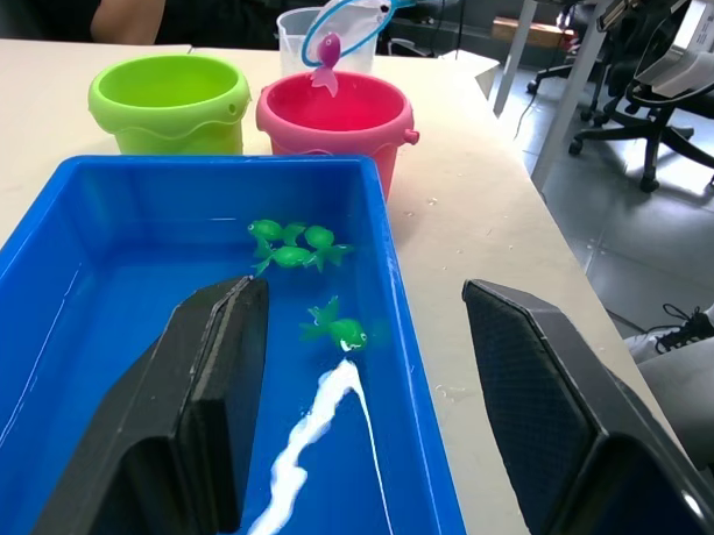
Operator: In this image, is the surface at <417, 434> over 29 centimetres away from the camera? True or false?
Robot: false
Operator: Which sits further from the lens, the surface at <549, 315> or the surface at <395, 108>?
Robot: the surface at <395, 108>
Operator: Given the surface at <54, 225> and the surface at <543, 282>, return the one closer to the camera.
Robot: the surface at <54, 225>
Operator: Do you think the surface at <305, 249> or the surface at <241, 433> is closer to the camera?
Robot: the surface at <241, 433>
